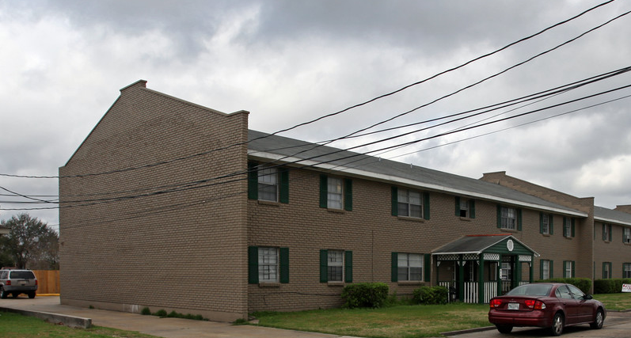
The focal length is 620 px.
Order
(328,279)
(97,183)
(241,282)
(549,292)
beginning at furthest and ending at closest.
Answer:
1. (97,183)
2. (328,279)
3. (241,282)
4. (549,292)

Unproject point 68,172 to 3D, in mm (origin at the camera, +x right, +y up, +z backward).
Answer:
(-12176, -253, -32365)

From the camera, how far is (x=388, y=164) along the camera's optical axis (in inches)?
1246

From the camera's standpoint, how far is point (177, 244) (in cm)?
2372

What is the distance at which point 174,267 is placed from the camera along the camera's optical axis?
77.8 ft

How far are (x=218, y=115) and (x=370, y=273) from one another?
908cm

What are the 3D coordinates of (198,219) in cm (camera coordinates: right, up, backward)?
(-416, -184, -2280)

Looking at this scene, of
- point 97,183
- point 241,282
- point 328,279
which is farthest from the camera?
point 97,183

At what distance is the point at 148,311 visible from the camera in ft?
80.5

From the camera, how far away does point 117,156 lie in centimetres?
2831

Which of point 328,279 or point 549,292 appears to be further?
point 328,279

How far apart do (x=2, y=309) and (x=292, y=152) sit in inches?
491

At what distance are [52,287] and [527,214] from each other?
34.2m

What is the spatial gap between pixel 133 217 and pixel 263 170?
24.7 feet

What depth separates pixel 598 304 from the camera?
17719mm

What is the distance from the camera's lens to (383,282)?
84.3 feet

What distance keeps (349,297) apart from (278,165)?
5964 mm

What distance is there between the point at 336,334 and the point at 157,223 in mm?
11228

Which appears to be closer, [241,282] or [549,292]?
[549,292]

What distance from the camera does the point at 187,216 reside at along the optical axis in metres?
23.4

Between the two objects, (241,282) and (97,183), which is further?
(97,183)

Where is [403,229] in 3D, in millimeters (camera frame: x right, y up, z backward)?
(3956, -2709, -27616)

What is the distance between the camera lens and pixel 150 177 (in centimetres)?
2580
